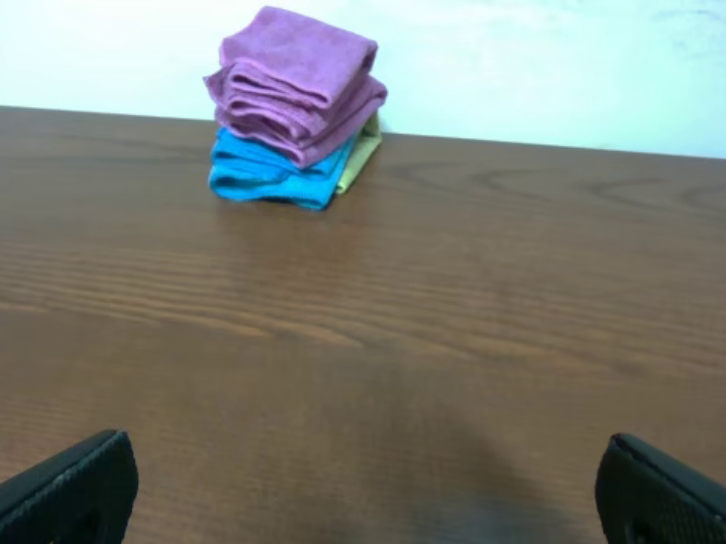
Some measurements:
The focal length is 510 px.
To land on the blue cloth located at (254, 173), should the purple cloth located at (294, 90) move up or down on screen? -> down
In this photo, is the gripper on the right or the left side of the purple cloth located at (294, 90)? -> right
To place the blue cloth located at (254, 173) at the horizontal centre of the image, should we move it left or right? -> right
